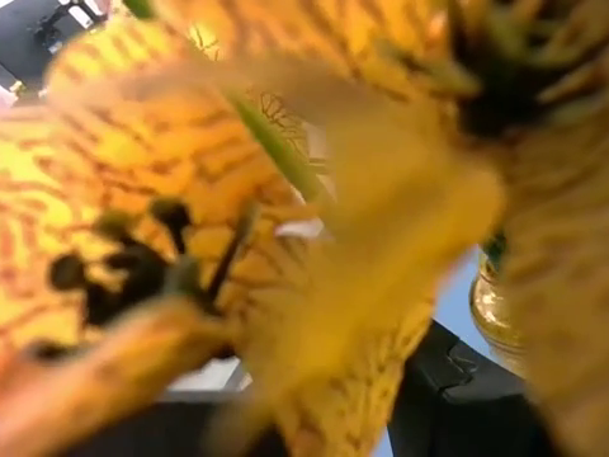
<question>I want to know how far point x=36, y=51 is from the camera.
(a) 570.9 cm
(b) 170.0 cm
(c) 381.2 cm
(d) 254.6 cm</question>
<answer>(d) 254.6 cm</answer>
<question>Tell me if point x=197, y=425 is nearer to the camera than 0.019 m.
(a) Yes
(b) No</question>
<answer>(b) No</answer>
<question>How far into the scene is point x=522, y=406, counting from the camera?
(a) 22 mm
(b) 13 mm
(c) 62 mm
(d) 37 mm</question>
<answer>(d) 37 mm</answer>
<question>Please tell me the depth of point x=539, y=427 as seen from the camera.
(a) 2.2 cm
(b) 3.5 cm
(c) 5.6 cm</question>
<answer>(b) 3.5 cm</answer>
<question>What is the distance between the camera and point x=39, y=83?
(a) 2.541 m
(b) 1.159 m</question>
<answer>(a) 2.541 m</answer>
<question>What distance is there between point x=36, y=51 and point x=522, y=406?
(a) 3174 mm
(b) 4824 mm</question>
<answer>(a) 3174 mm</answer>
